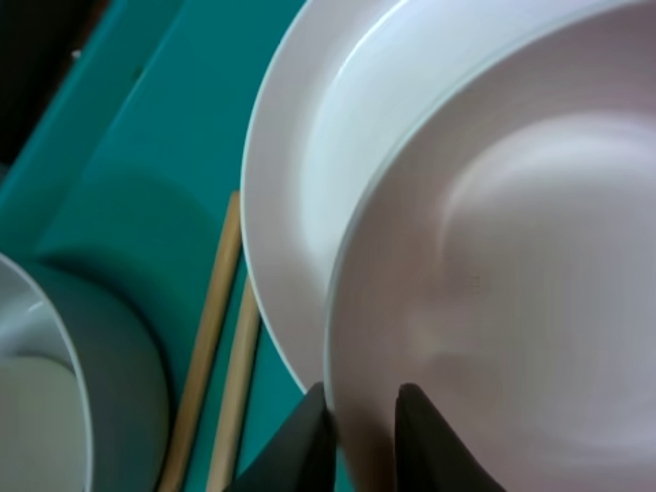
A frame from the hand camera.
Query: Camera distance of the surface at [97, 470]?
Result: The camera is 117 mm from the surface at [97, 470].
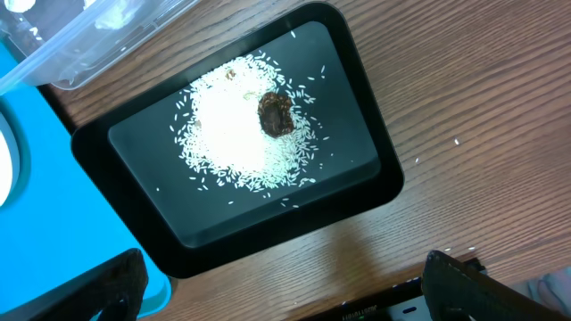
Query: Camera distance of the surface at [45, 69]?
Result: The camera is 204 mm from the surface at [45, 69].
